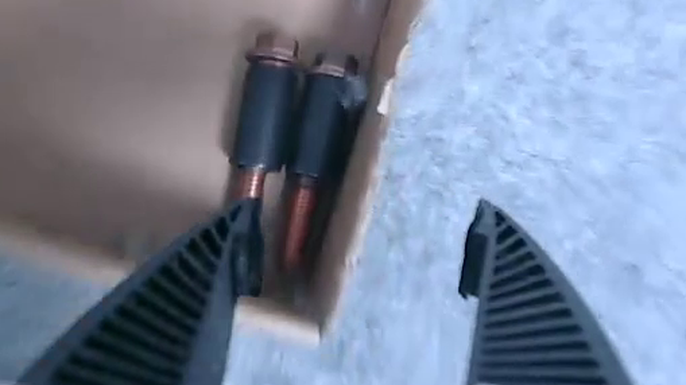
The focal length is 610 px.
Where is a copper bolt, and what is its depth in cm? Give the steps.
Location: (303, 194)
Edge pixels: (287, 272), (306, 177)
Size in the image = √((306 − 287)² + (272 − 177)²) = 97 px
Physical size ≈ 3.3 cm
Distance from the camera = focal length × physical size / size in the image = 610 × 3.3 / 97 = 20.8 cm
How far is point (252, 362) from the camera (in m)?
0.20
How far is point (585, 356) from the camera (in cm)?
8.4
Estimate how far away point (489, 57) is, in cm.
23.6
